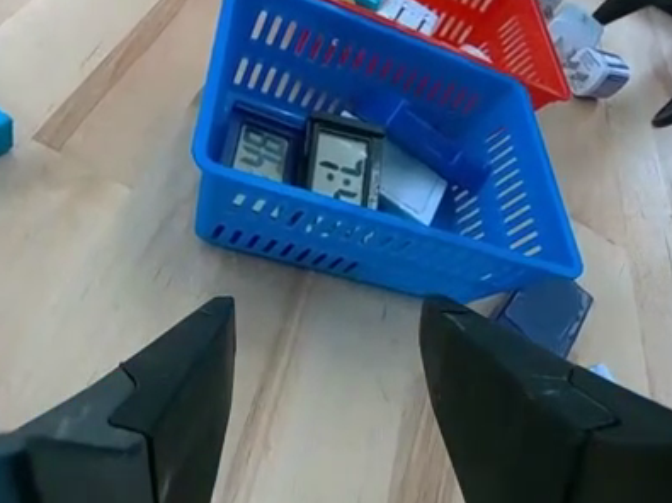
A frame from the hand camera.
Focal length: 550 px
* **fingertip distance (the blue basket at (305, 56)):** 18 centimetres
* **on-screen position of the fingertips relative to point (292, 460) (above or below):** above
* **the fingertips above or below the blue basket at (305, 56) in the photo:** below
